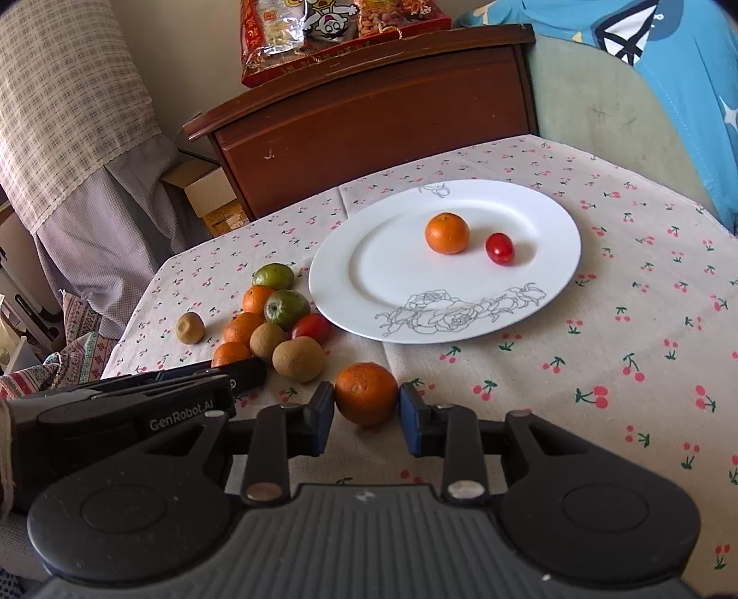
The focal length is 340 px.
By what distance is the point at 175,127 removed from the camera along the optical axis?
0.712 m

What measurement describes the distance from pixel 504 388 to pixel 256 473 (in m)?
0.129

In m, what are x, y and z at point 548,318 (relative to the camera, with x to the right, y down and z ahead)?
(0.106, 0.005, 0.178)

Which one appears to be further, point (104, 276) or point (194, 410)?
point (104, 276)

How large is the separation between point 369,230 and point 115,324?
0.492 m

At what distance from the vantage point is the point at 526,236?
0.231m

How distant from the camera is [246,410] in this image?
200 mm

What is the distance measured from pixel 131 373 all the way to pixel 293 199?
12.50 inches

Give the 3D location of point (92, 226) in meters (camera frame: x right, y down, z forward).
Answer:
(-0.499, -0.154, 0.470)

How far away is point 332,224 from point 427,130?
0.663ft

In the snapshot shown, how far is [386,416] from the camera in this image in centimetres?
14.1

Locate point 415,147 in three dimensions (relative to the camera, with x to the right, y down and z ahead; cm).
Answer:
(6.9, -22.1, 42.8)

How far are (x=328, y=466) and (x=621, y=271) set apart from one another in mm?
217

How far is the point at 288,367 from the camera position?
19.0 cm

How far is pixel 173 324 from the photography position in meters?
0.310

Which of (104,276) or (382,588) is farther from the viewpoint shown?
(104,276)

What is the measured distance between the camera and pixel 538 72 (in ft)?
1.117

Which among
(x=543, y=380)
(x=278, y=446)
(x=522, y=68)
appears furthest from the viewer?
(x=522, y=68)

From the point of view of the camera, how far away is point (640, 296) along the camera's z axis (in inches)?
6.35

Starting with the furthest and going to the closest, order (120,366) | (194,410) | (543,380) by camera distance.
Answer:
1. (120,366)
2. (543,380)
3. (194,410)

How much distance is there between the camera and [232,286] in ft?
1.068

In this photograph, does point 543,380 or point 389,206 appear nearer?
point 543,380

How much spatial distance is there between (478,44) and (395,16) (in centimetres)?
22.7
